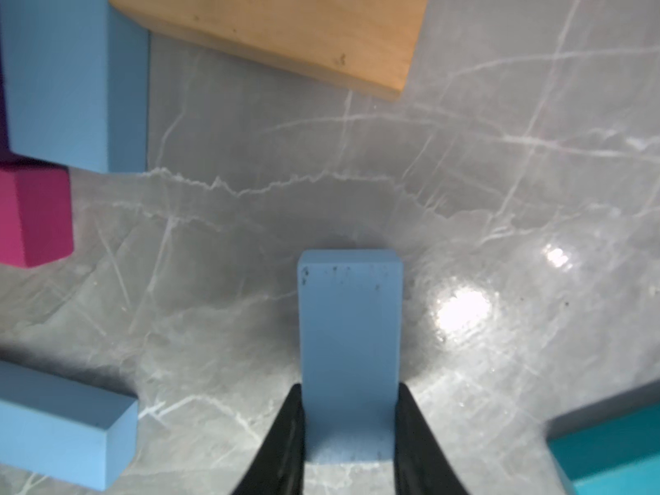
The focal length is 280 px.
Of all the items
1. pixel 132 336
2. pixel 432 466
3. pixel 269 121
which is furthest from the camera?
pixel 132 336

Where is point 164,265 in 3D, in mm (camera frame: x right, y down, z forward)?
(-59, 6, 100)

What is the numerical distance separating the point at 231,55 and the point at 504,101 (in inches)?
3.16

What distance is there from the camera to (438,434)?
108mm

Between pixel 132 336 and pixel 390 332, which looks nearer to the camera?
pixel 390 332

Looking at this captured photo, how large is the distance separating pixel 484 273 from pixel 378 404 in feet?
0.169

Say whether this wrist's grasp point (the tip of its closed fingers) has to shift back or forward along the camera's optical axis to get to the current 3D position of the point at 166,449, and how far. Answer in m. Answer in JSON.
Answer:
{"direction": "forward", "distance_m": 0.025}

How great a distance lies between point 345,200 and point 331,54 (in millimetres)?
37

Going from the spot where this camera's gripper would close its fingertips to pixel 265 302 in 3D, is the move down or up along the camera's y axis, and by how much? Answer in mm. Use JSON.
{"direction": "up", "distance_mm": 31}

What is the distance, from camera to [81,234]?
0.100 meters

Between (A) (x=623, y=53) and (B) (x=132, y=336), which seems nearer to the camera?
(A) (x=623, y=53)

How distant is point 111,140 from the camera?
0.078 meters

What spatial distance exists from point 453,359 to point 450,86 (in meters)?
0.084

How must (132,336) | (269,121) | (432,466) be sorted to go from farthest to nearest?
(132,336), (269,121), (432,466)

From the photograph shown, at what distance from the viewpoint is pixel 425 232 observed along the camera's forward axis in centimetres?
8.9

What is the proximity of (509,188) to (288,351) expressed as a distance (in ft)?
0.295

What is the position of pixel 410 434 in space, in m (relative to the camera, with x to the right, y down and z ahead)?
(0.021, 0.045, 0.072)

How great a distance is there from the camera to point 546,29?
0.073 meters

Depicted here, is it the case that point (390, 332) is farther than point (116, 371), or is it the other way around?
point (116, 371)

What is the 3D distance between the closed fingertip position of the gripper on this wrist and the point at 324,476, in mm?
45

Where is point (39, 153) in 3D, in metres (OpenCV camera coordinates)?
(-0.081, -0.025, 0.079)

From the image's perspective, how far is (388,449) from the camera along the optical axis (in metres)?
0.083

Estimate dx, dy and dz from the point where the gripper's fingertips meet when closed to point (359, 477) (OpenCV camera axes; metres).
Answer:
(0.010, 0.040, 0.020)

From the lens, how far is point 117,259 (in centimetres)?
10.1

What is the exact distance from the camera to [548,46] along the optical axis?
7.4 centimetres

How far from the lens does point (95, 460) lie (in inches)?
4.03
